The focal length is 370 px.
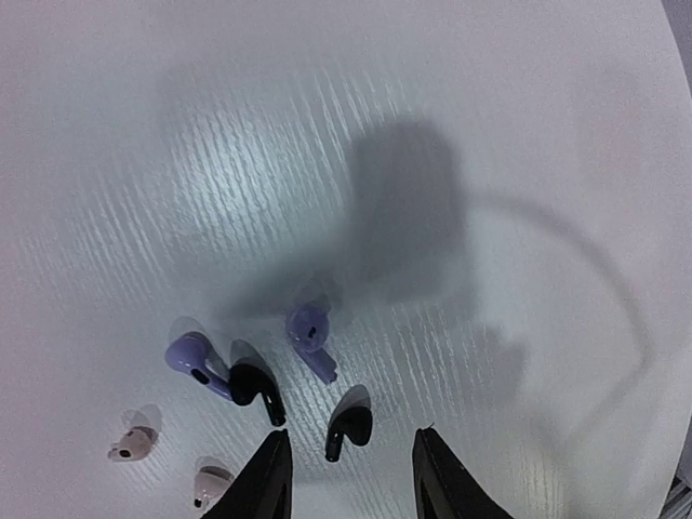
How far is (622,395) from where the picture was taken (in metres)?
0.167

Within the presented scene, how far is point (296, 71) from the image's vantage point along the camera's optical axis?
0.118 meters

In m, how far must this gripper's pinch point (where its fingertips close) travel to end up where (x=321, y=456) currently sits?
0.068

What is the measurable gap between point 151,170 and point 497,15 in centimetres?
14.9

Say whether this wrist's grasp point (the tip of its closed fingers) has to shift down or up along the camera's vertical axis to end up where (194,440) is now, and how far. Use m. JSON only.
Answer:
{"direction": "down", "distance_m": 0.029}

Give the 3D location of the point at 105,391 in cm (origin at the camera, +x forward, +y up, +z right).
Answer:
(13.3, -6.0, -10.8)

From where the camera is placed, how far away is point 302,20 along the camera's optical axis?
11.4 centimetres

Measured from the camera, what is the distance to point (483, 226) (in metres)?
0.136

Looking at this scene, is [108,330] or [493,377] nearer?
[108,330]

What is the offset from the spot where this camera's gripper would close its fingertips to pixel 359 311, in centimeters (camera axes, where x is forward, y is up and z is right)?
(4.4, 3.3, 0.3)

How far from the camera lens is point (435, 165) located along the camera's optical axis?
5.10 inches

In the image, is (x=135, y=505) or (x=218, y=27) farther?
(x=135, y=505)

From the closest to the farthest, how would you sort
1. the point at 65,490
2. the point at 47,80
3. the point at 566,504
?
the point at 47,80 → the point at 65,490 → the point at 566,504

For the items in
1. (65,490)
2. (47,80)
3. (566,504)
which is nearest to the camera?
(47,80)

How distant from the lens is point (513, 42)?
0.123 metres

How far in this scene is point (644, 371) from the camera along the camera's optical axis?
0.167m

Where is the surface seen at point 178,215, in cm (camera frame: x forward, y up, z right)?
(12.3, 1.5, -6.1)

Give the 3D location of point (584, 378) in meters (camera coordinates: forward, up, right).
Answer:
(0.159, -0.063, 0.124)

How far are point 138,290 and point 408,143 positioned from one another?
0.378ft

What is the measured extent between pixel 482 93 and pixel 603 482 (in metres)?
0.266

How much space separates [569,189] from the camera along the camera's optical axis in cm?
13.7

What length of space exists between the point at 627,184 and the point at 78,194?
0.796 ft

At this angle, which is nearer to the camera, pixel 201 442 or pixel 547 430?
pixel 201 442

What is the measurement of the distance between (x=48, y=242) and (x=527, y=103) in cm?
20.5

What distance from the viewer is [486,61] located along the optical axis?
0.124 meters

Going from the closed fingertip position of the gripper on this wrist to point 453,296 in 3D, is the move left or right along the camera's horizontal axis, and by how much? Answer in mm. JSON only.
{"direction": "right", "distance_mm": 40}

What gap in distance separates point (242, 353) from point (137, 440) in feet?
0.219
